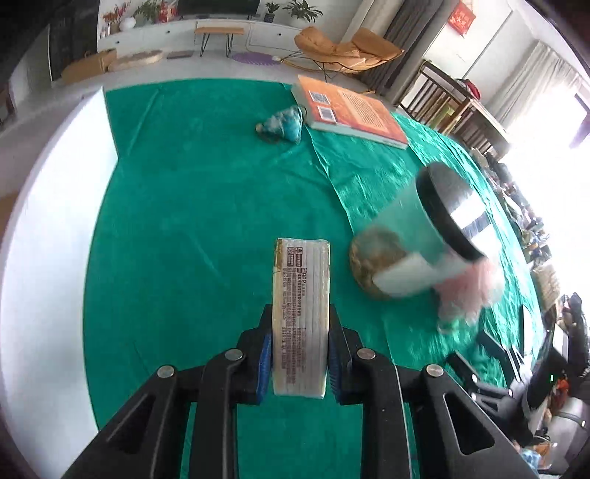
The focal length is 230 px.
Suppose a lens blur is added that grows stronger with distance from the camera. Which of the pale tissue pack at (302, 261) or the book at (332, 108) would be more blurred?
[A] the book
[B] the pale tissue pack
[A] the book
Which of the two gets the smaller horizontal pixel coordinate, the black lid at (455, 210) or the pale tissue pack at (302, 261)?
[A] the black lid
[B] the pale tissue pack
[B] the pale tissue pack
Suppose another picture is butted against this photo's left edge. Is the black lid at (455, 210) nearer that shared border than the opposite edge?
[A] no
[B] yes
[A] no
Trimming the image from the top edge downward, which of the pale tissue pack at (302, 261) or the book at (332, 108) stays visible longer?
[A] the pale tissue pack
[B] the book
[A] the pale tissue pack
